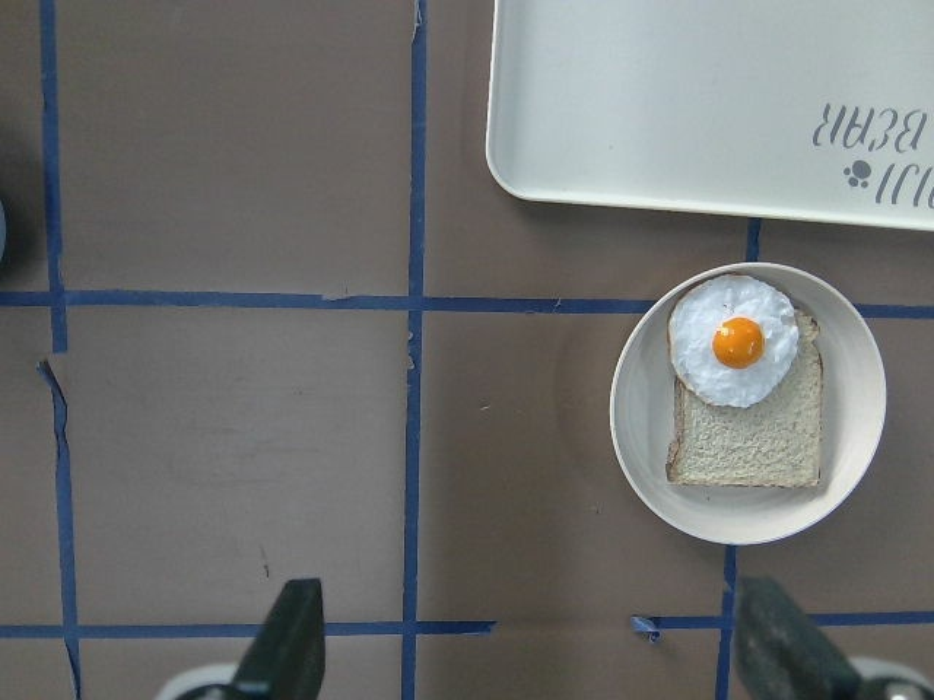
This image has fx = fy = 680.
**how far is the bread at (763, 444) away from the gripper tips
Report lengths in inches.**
About 14.7 inches.

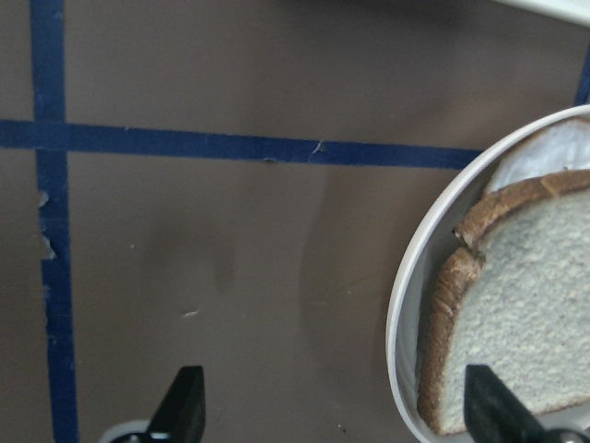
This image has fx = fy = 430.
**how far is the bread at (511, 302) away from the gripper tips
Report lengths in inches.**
About 3.6 inches.

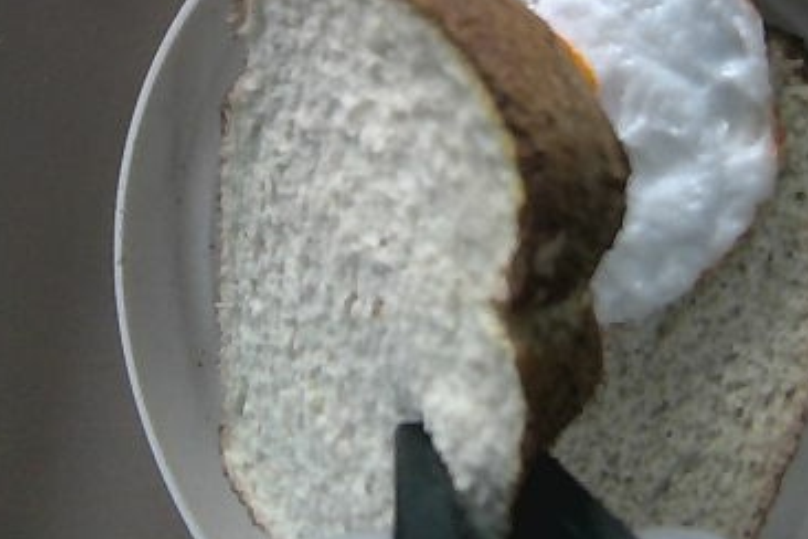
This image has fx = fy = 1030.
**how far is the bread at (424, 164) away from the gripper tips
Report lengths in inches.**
About 2.3 inches.

